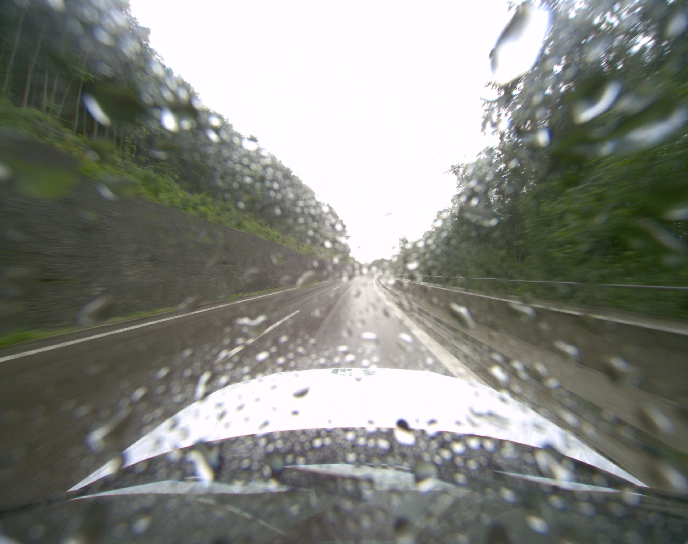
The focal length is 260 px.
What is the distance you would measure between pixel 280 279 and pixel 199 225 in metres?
11.7

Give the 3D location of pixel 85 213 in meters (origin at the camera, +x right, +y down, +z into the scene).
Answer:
(-8.97, -1.91, 8.75)

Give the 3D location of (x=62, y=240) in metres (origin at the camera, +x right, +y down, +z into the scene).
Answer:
(-8.58, -0.89, 7.71)

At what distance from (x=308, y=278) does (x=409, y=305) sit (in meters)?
28.2

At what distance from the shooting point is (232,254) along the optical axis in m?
18.3

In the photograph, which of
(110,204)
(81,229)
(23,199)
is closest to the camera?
(23,199)

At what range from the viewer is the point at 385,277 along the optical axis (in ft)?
117

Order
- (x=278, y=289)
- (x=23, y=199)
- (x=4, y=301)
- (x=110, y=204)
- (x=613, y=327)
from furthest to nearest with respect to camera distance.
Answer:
(x=278, y=289), (x=110, y=204), (x=23, y=199), (x=4, y=301), (x=613, y=327)

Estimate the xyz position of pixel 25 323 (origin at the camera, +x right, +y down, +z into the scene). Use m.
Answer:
(-7.28, 1.17, 5.79)

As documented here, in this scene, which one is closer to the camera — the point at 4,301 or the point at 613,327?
the point at 613,327

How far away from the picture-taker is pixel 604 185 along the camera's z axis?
6077 millimetres

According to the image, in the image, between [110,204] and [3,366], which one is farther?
[110,204]

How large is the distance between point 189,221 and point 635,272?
748 inches

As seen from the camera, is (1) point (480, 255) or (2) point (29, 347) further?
(1) point (480, 255)

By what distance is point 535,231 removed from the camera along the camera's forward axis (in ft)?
39.6

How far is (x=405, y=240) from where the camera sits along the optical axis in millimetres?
53194

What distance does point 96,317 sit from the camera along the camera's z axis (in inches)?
308

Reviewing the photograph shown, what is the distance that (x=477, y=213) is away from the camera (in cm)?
3419

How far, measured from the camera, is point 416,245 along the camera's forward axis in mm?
50063

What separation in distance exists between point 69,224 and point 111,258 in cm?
147

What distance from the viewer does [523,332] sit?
4826 mm

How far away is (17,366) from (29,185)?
5.16 meters

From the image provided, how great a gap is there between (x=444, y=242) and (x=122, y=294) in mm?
24154
